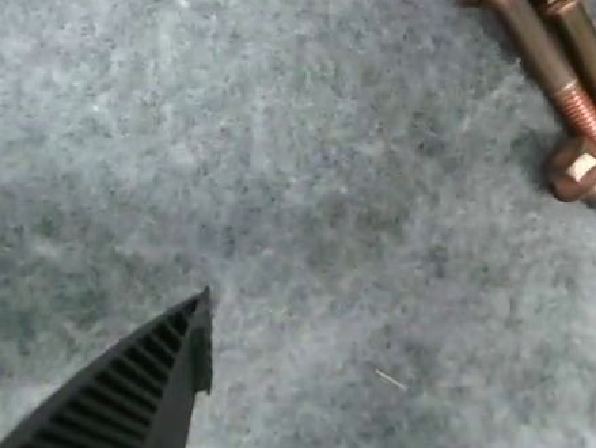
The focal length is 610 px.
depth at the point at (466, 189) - 7.2 in
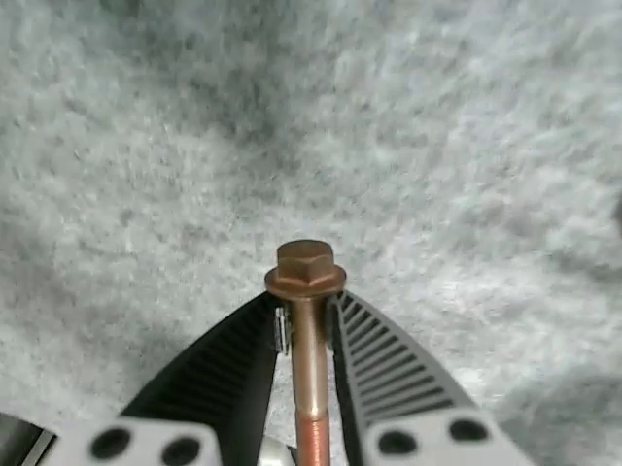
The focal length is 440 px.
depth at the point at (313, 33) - 4.8 in
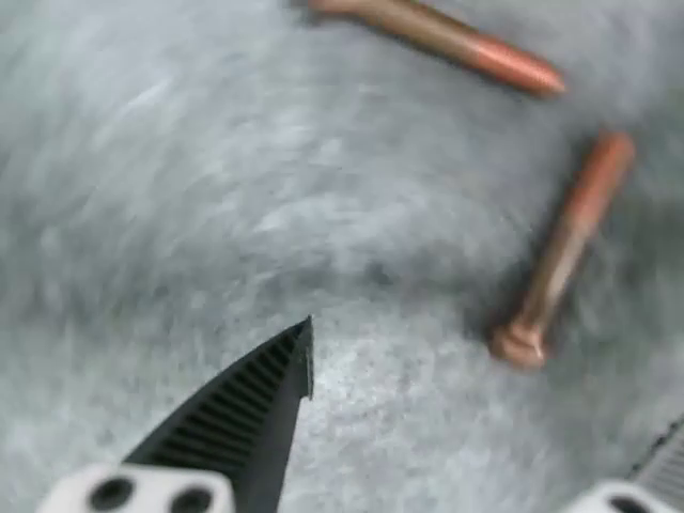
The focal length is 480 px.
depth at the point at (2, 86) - 5.7 in
